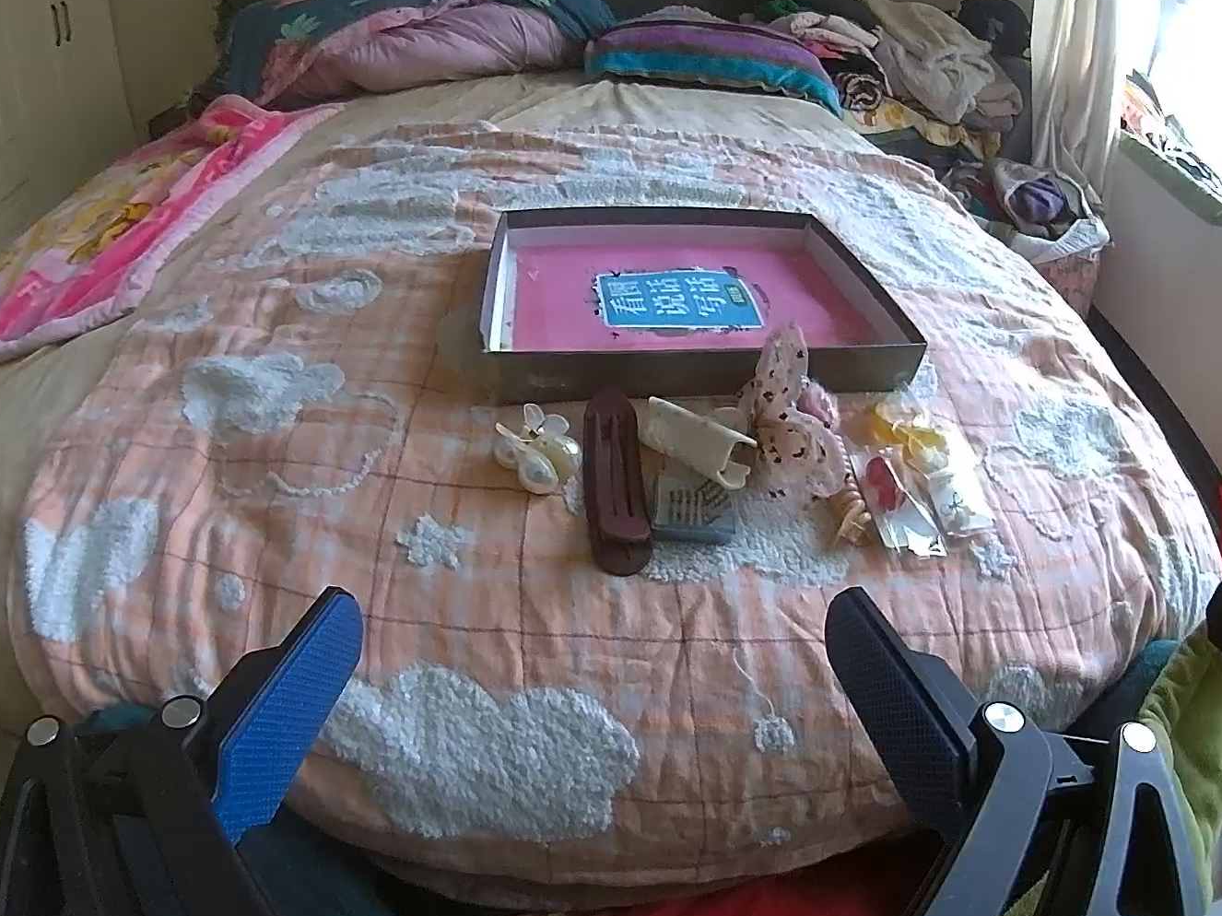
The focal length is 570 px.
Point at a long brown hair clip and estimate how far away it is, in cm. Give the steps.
Location: (616, 490)
Edges: (582, 488), (643, 479)
Span in the image = sqrt((643 - 582)^2 + (488 - 479)^2) = 62 px
True span ≈ 3.3 cm
Distance from the camera = focal length * true span / span in the image = 570 * 3.3 / 62 = 30.3 cm
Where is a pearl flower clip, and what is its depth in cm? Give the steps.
Location: (538, 449)
Edges: (513, 470), (567, 418)
Span in the image = sqrt((567 - 513)^2 + (470 - 418)^2) = 75 px
True span ≈ 4.1 cm
Distance from the camera = focal length * true span / span in the image = 570 * 4.1 / 75 = 31.2 cm
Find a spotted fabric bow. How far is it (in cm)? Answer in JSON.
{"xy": [790, 416], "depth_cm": 27.6}
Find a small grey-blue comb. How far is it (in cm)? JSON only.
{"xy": [693, 510], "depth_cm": 28.9}
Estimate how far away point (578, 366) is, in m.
0.333
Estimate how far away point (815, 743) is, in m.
0.225
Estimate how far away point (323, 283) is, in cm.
46.0
